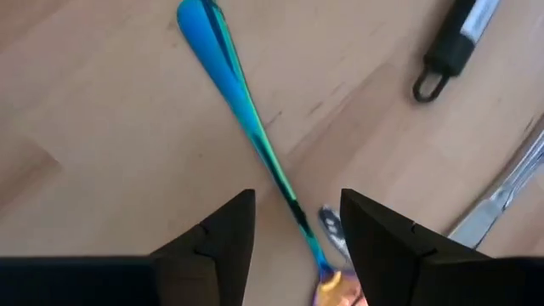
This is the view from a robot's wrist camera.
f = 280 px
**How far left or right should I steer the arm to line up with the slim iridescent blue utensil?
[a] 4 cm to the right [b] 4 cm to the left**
b

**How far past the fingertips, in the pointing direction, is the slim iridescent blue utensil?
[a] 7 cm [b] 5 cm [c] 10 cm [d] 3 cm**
d

